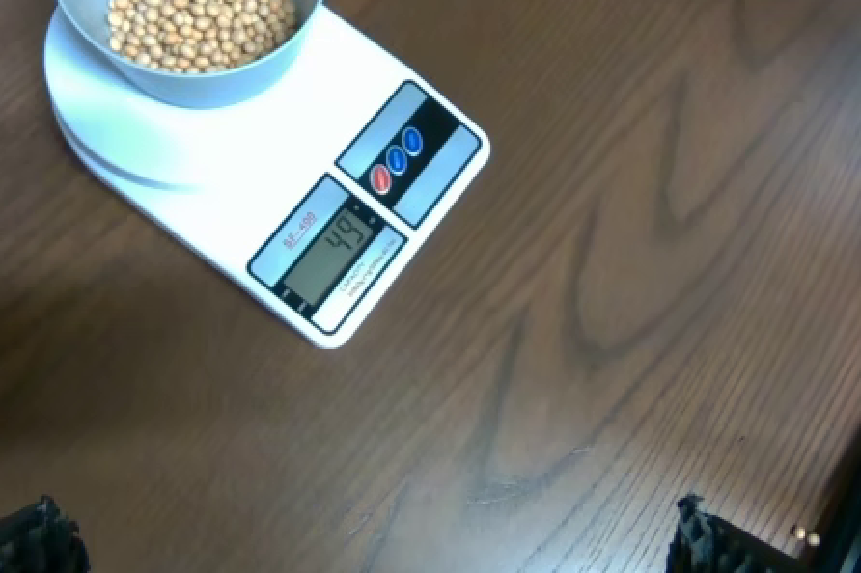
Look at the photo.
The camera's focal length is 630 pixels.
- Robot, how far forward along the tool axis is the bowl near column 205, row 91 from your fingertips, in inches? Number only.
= 9.0
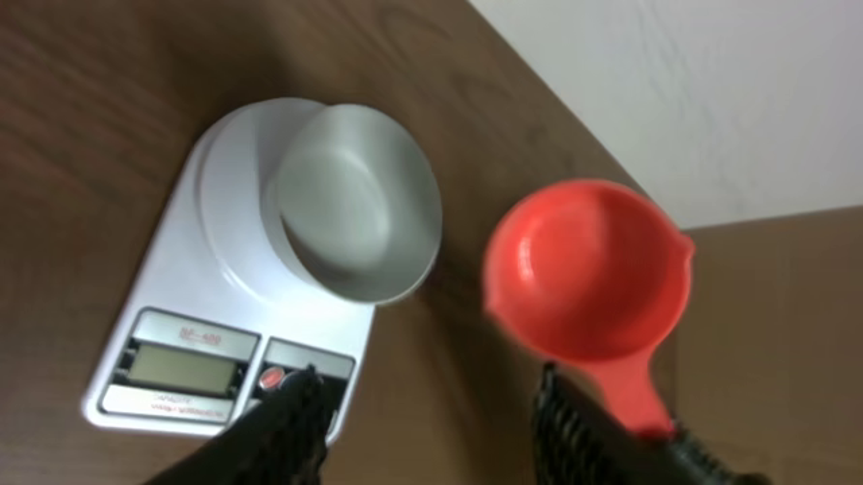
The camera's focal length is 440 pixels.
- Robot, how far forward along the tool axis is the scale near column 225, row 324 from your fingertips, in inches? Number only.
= 5.5
